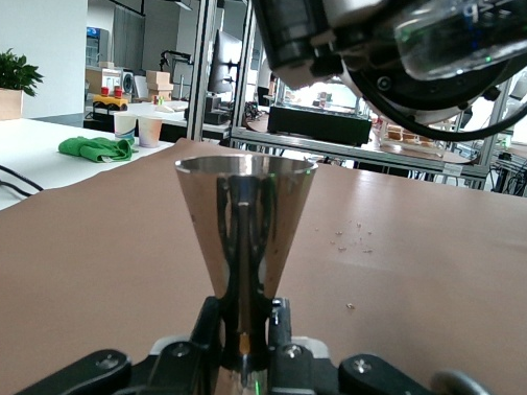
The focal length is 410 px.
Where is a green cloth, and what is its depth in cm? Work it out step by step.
Location: (99, 148)
Edges: (58, 149), (130, 149)
Span in the image = 130 − 58 = 72 px
True span ≈ 16.4 cm
Depth = focal length × true span / span in the image = 410 × 16.4 / 72 = 93.4 cm
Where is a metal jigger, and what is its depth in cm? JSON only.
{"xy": [245, 199], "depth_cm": 11.7}
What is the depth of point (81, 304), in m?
0.369
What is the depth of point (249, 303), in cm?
13.2
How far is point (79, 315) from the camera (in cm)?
35.3
